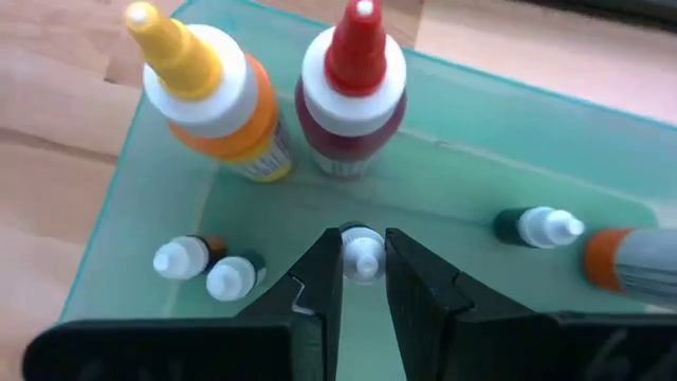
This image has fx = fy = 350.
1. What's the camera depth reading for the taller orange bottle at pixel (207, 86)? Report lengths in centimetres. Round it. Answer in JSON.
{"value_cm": 8}
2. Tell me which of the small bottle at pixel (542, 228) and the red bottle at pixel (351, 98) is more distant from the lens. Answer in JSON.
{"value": "small bottle"}
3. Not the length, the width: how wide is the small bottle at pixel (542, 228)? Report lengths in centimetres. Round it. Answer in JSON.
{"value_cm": 2}
